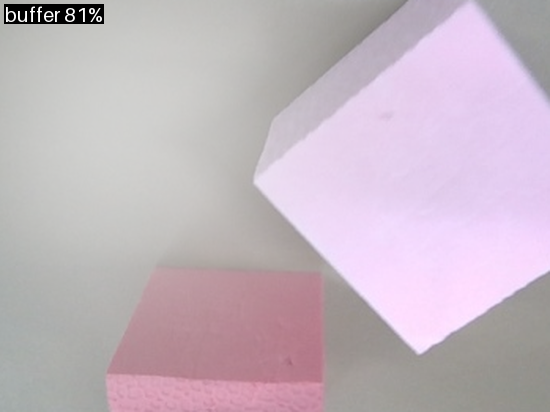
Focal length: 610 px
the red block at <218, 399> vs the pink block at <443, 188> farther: the red block
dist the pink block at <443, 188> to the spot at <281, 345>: 0.07 m
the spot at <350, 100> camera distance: 0.13 m
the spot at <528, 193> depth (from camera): 0.13 m
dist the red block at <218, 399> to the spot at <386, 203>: 0.07 m
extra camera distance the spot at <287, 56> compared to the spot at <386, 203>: 0.05 m
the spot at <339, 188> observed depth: 0.14 m
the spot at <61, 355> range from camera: 0.23 m
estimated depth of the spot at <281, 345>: 0.18 m
